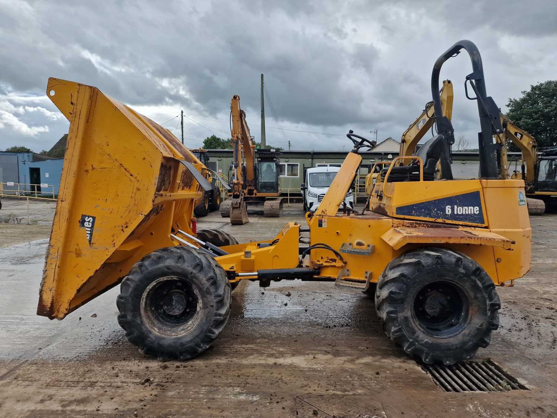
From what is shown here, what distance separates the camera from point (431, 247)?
3.51 m

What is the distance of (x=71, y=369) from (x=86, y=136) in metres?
2.17

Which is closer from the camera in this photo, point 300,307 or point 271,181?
point 300,307

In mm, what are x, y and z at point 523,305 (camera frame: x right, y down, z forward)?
(3474, 1366, 4883)

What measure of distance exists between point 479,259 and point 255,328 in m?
2.59

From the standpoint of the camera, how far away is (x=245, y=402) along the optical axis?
2.72m

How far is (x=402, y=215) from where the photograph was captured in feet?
12.2

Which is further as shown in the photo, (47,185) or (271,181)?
(47,185)

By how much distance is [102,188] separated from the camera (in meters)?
3.23

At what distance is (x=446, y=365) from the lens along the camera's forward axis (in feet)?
10.6

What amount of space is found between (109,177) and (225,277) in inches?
57.3

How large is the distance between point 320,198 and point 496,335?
35.2ft

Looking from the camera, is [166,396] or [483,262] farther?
[483,262]

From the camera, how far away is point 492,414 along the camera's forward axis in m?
2.59

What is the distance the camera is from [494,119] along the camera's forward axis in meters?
3.92

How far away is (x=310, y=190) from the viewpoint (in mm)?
15297

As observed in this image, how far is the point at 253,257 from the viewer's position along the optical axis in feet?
13.1

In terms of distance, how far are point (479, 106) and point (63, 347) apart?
17.4ft

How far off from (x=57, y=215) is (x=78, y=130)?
0.79m

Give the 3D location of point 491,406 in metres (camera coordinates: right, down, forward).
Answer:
(1.66, 1.54, 2.69)

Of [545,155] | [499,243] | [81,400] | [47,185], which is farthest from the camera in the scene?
[47,185]

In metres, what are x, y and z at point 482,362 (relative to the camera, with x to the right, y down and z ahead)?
(1.99, 1.50, 3.36)

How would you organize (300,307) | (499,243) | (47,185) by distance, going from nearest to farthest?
1. (499,243)
2. (300,307)
3. (47,185)
